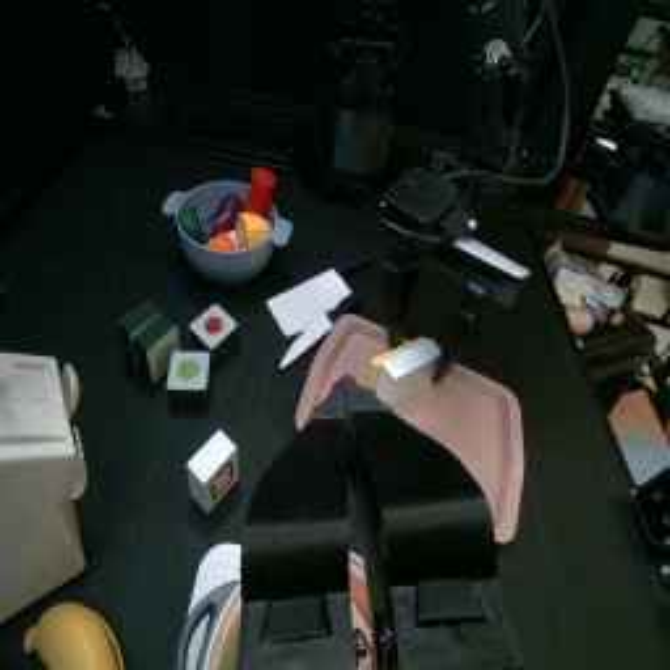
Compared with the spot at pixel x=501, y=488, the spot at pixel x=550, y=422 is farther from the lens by 0.06 m.
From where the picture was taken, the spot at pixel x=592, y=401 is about 0.46 m away.
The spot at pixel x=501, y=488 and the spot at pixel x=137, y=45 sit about 0.79 m from each other.
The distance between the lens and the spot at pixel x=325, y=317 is 0.47 m.
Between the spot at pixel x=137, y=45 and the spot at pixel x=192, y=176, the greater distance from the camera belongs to the spot at pixel x=137, y=45.
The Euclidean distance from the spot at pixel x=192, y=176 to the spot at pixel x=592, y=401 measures 0.56 m.
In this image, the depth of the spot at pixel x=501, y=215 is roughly 0.66 m.
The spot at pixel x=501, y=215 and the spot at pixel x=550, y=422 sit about 0.32 m from each other.
